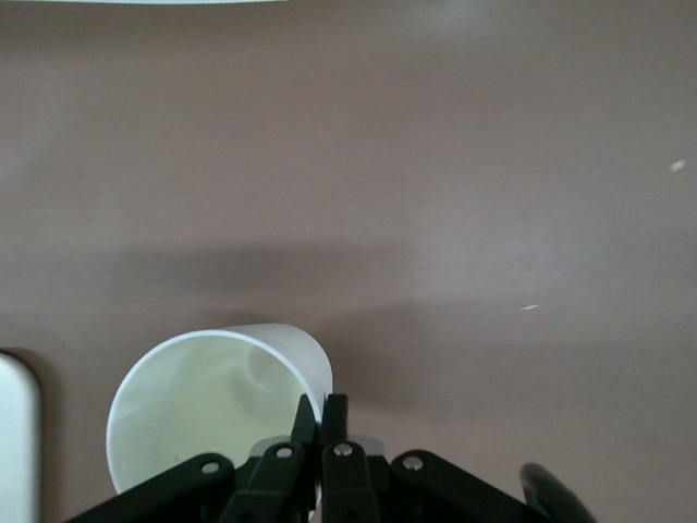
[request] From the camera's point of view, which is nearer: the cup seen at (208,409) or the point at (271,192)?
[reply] The cup seen at (208,409).
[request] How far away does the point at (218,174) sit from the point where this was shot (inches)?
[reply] 10.7 inches.
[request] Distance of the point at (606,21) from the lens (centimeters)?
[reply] 26.5 centimeters.
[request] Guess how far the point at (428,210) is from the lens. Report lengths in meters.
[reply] 0.268 meters.
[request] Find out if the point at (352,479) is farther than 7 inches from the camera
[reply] No.
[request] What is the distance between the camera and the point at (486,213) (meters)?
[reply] 0.266 meters.
